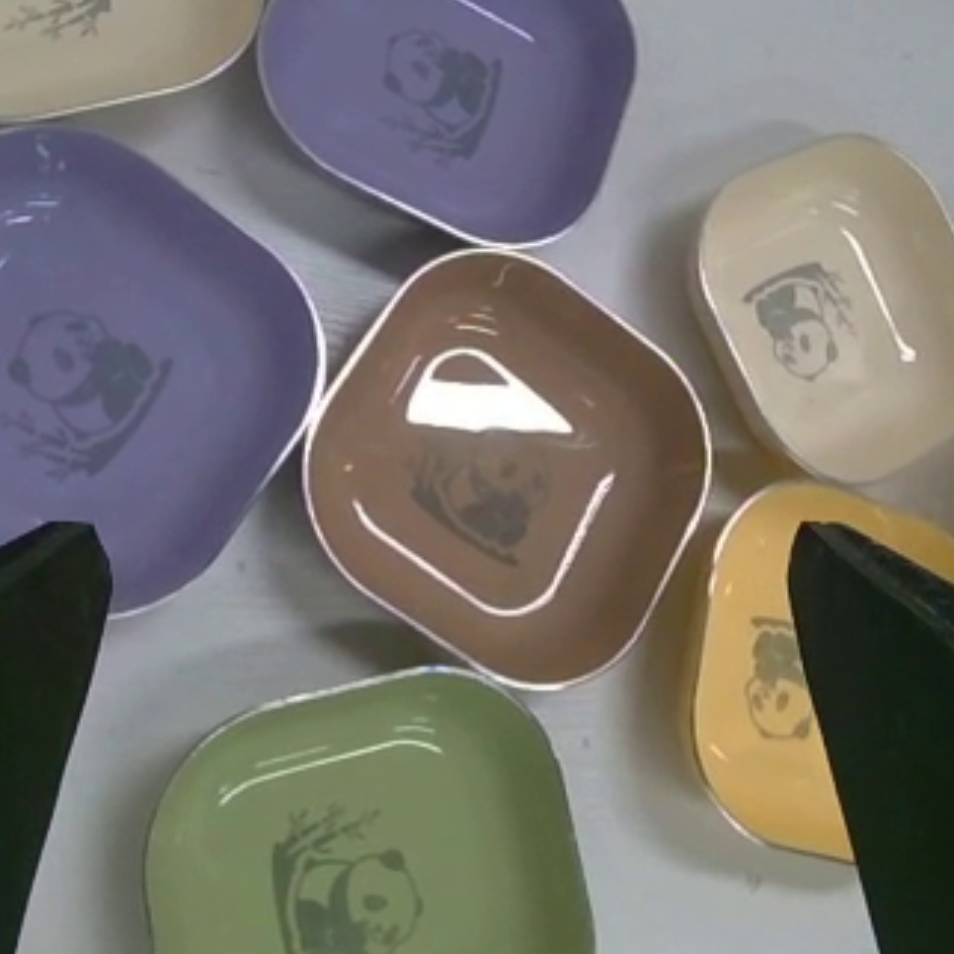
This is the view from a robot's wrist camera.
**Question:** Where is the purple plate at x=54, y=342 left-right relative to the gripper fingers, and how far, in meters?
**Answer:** 0.142 m left

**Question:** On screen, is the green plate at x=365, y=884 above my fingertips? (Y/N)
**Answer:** N

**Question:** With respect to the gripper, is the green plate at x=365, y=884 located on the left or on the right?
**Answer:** left

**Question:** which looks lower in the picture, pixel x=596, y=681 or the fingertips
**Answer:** pixel x=596, y=681

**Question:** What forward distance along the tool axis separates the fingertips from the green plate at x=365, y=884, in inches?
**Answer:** 1.8 in

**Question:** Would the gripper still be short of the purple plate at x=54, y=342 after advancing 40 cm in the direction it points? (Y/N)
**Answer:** N

